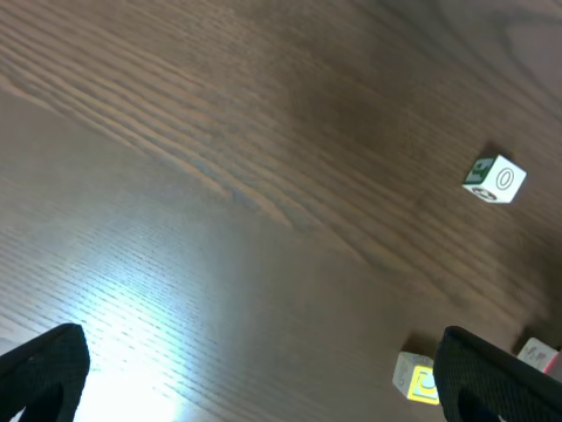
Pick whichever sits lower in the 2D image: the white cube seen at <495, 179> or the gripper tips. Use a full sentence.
The gripper tips are lower in the 2D image.

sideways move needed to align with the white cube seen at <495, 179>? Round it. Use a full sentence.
To line the gripper up with the white cube seen at <495, 179>, it needs to move 0.20 meters to the right.

